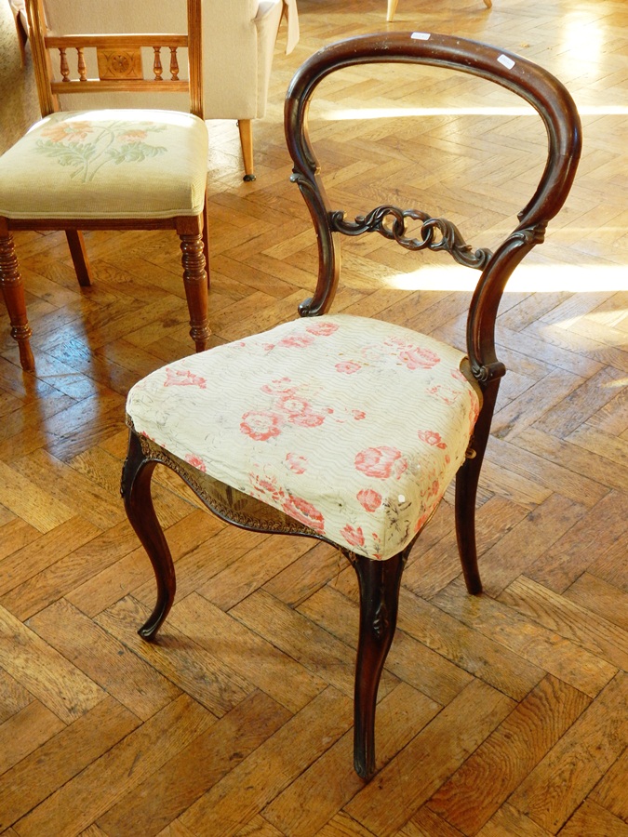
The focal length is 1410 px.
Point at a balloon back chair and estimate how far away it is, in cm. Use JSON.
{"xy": [351, 384], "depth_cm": 186.5}
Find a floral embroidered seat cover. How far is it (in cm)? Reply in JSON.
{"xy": [322, 423], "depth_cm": 180.1}
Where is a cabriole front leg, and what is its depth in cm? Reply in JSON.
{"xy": [372, 647], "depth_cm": 180.2}
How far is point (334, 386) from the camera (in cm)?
186.3
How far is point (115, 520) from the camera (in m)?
2.366
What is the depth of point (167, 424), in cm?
184.2
